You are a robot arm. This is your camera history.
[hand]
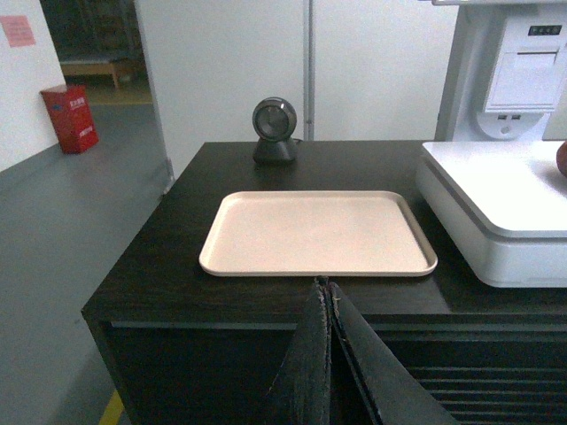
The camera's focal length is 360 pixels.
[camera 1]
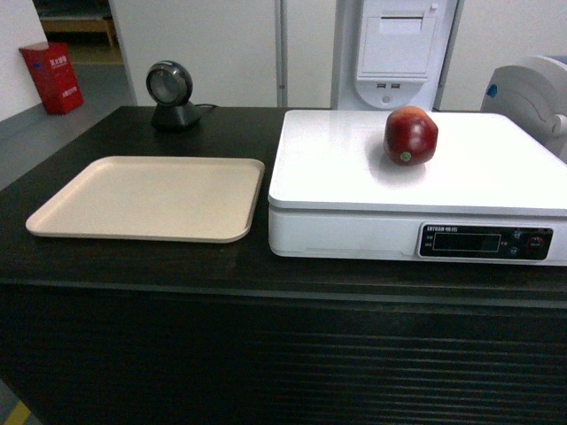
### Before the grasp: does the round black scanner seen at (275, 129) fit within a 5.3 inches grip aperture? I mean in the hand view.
yes

